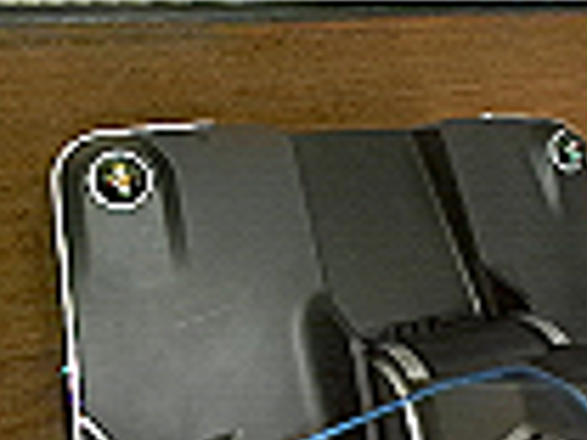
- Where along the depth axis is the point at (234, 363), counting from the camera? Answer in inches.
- 17.2 in.
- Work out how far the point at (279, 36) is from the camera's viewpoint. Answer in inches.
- 31.1 in.
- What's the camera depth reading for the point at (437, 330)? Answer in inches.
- 18.6 in.
